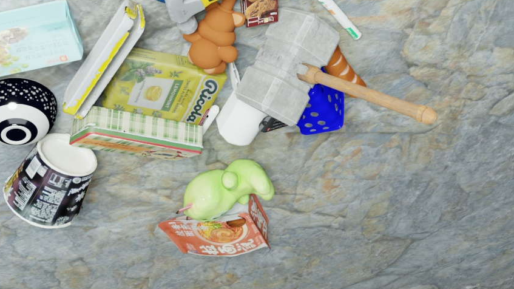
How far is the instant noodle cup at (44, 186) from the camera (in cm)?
93.9
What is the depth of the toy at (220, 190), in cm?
111.4
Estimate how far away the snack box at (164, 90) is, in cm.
90.8
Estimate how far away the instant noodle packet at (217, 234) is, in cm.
125.6
